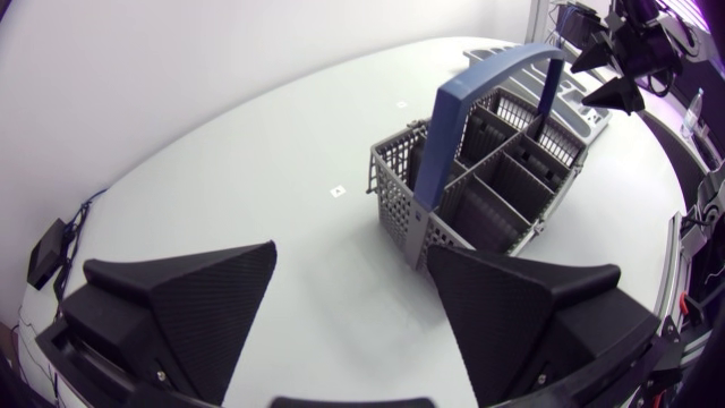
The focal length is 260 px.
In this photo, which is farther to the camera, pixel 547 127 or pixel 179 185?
pixel 179 185

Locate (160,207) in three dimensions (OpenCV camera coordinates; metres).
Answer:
(-0.346, 0.041, 0.369)

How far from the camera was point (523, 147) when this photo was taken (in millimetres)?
242

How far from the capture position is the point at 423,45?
2.243 ft

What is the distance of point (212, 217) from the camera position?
0.345 metres

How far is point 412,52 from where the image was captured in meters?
0.648

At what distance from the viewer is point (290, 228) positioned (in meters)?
0.320

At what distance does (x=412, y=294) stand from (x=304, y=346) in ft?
0.415

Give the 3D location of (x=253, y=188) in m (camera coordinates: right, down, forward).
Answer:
(-0.151, 0.006, 0.372)

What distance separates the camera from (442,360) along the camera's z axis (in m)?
0.197

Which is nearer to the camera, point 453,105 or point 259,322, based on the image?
point 453,105

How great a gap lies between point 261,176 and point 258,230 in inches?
3.99

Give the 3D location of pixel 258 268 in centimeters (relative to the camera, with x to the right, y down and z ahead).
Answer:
(-3.7, 3.3, 9.3)

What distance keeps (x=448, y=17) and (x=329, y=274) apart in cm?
91.0

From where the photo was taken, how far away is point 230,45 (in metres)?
0.463

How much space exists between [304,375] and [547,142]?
39.5cm

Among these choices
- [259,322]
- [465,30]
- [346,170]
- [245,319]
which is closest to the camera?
[245,319]

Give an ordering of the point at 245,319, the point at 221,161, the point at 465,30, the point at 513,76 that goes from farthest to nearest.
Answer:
the point at 465,30
the point at 513,76
the point at 221,161
the point at 245,319

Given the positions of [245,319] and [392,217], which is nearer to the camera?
[245,319]

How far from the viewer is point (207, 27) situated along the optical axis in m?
0.406

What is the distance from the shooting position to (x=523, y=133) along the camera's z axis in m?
0.236

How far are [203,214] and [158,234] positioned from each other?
0.100 metres

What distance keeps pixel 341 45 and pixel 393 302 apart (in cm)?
62.4
